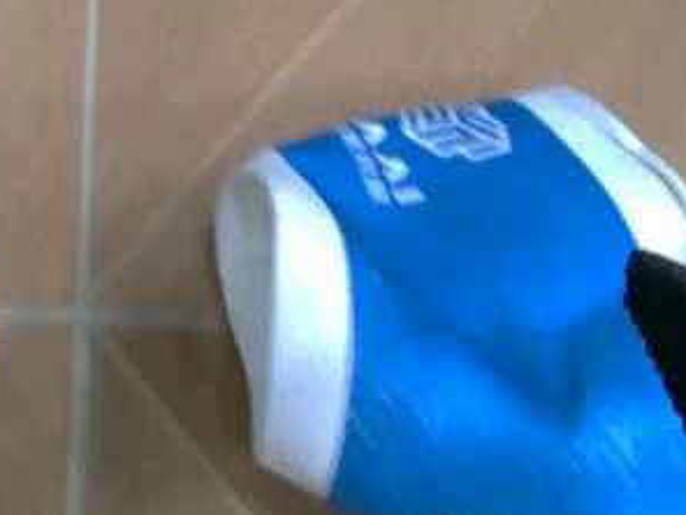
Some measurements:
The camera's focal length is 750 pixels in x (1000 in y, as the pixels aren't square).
> How far is the point at 351,54 away from the crushed blue-white can near 490,346? Round it. Answer in a sentence.
Measured point to point, the point at 351,54 and the crushed blue-white can near 490,346 are 4 inches apart.
> distance camera the crushed blue-white can near 490,346
Round it. Answer in a sentence.
Looking through the camera, the crushed blue-white can near 490,346 is about 6 inches away.
> Tell which is farther away: the point at 388,293 or the point at 351,54. Answer in a sentence.
Comparing the point at 351,54 and the point at 388,293, the more distant object is the point at 351,54.
> Say which is nearer to the lens: the point at 413,434 or the point at 191,432. Answer in a sentence.
Of the point at 191,432 and the point at 413,434, the one nearer the lens is the point at 413,434.
